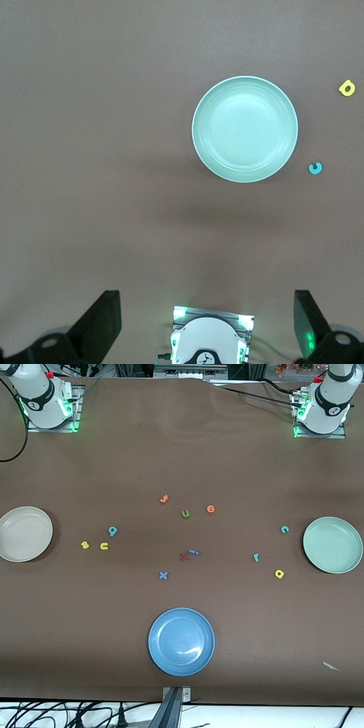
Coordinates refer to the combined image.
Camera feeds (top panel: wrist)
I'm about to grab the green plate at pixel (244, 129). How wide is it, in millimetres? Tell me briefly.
198 mm wide.

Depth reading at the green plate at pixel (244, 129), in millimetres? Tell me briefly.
It's about 563 mm away.

